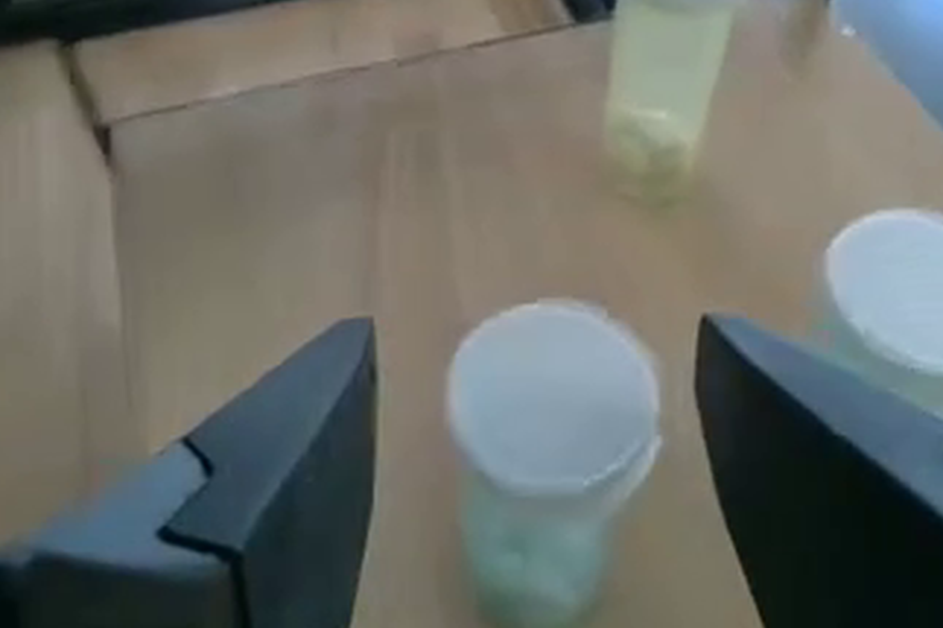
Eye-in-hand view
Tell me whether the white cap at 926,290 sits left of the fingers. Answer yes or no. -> No
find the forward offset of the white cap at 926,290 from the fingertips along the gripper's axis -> 1.9 centimeters
